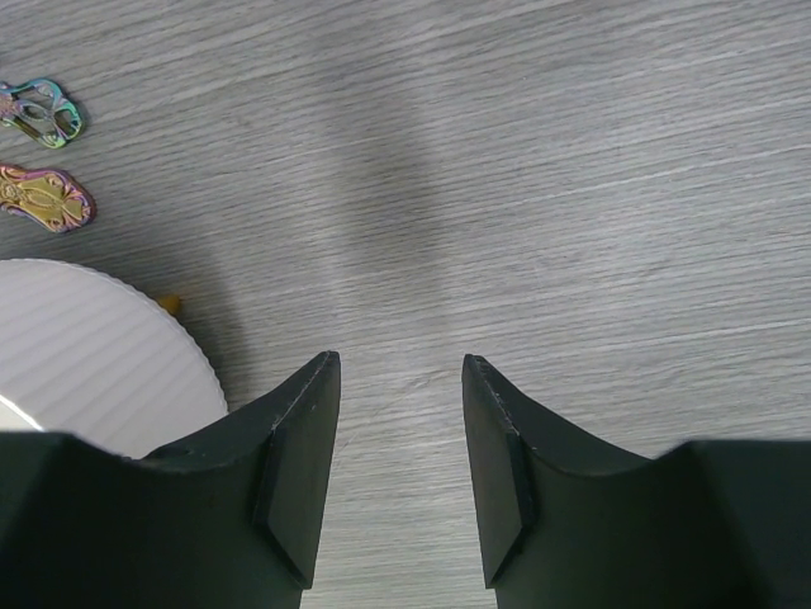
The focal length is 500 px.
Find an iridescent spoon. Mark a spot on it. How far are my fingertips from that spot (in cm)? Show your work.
Where the fingertips would meet: pixel (398, 364), depth ~ 14.9 cm
Iridescent spoon: pixel (41, 196), depth ~ 20.6 cm
Forward = object depth - fingertip depth = 20.6 - 14.9 = 5.7 cm
Right of the fingertips ~ -15.1 cm
Down from the fingertips ~ -6.3 cm
Distance = sqrt(forward**2 + right**2 + down**2) = sqrt(5.7**2 + (-15.1)**2 + (-6.3)**2) = 17.3 cm
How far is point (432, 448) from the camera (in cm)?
23.6
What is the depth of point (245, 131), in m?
0.194
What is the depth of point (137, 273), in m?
0.219
